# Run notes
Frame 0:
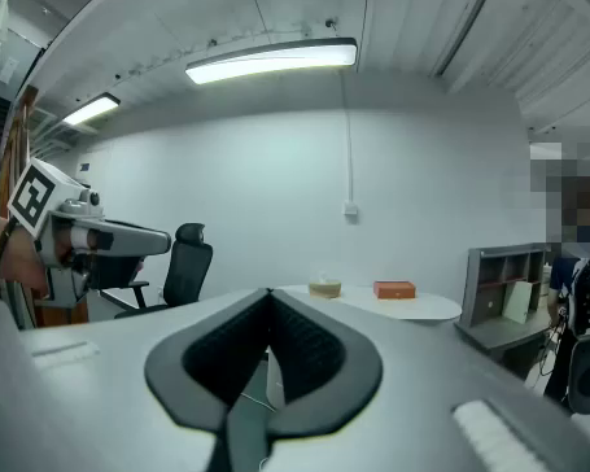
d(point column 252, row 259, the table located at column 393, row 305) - 1.08 metres
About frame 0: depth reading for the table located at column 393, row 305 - 1.14 metres
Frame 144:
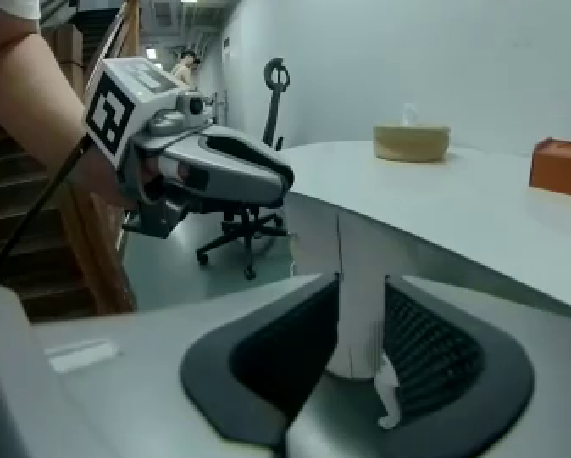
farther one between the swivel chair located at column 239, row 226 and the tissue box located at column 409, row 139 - the swivel chair
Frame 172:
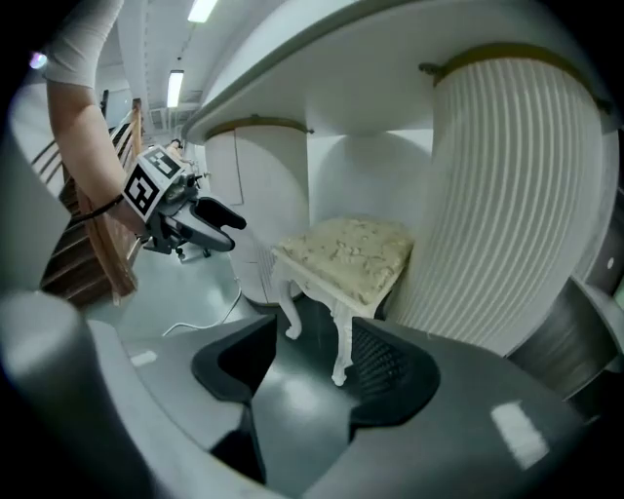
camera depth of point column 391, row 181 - 0.54 metres
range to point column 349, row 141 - 0.58 metres
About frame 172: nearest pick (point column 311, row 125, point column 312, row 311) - point column 311, row 125
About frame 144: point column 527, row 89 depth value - 0.40 metres
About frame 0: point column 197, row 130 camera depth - 1.64 metres
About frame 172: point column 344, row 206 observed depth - 0.74 metres
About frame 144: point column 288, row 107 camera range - 1.82 metres
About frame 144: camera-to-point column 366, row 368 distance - 0.83 metres
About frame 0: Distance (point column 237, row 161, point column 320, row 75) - 1.13 metres
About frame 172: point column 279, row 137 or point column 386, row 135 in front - point column 279, row 137
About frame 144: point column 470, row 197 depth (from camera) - 0.36 metres
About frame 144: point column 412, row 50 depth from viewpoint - 0.69 metres
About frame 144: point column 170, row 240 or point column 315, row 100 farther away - point column 170, row 240
